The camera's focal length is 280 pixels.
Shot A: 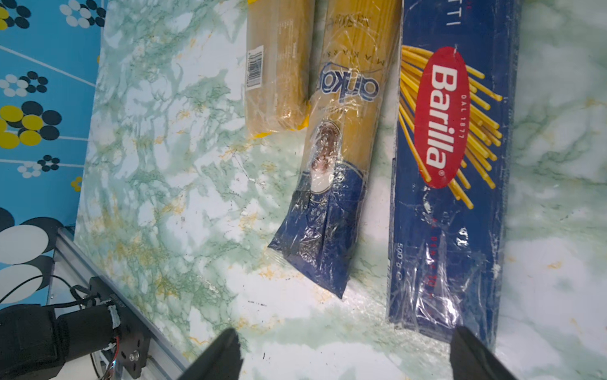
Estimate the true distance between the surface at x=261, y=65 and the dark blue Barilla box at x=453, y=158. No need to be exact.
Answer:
19 centimetres
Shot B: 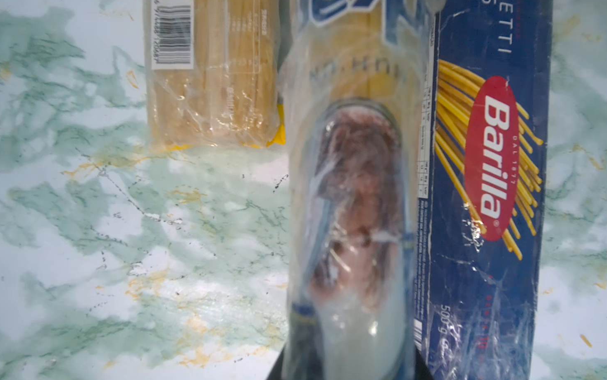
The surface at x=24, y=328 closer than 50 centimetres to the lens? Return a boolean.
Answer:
true
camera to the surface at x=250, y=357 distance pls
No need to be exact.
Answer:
20 centimetres
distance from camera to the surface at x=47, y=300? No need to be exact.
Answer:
22 centimetres
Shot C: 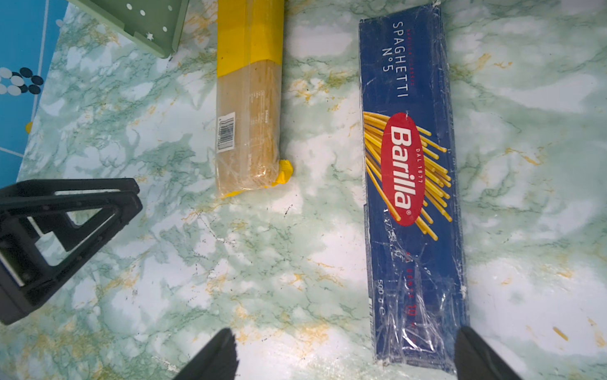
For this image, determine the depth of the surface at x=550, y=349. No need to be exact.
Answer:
17 centimetres
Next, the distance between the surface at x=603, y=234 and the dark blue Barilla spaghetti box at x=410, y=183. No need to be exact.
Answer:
14 centimetres
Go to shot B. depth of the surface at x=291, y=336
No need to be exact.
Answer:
6 centimetres
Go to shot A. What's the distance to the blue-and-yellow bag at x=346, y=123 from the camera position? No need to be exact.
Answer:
21 centimetres
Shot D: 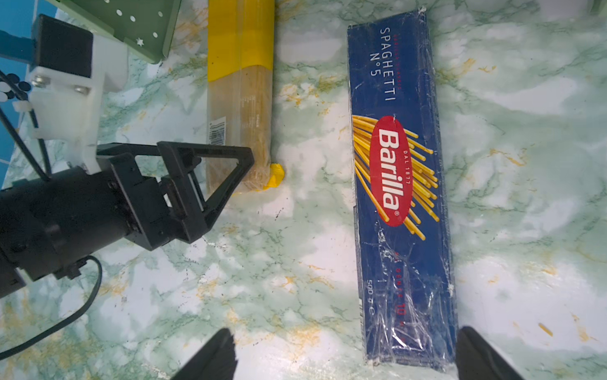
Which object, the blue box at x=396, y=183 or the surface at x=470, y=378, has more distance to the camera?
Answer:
the blue box at x=396, y=183
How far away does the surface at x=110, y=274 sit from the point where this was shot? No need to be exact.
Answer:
39 centimetres
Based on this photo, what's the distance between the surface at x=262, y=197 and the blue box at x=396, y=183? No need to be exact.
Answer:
15 centimetres
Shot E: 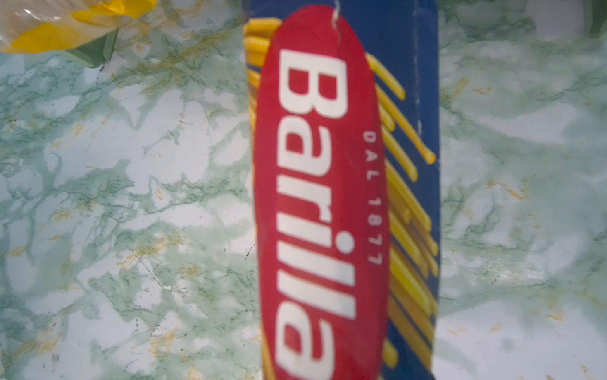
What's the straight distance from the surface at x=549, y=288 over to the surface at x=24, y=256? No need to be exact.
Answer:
51 centimetres
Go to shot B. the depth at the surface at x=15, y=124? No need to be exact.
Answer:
21 centimetres
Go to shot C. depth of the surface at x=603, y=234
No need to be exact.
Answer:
16 centimetres
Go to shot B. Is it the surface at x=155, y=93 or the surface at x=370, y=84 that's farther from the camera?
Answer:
the surface at x=155, y=93
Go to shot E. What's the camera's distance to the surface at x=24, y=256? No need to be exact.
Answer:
36 centimetres
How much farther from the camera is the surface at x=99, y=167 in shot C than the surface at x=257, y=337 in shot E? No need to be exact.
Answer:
22 centimetres
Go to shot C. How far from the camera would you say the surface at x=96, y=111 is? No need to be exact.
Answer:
48 centimetres
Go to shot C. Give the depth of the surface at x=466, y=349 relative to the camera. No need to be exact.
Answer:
8 centimetres
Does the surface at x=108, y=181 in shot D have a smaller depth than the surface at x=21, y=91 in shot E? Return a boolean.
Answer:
true
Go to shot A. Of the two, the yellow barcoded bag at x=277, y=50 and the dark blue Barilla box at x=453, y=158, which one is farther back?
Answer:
the yellow barcoded bag
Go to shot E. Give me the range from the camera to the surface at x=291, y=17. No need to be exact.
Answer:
6 centimetres
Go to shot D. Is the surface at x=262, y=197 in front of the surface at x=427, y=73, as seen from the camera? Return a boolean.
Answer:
false
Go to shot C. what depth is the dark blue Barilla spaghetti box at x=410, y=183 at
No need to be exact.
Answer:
20 centimetres
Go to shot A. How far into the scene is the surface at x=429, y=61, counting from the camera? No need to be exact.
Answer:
17 centimetres
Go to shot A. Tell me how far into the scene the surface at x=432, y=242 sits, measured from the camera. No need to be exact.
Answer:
16 centimetres
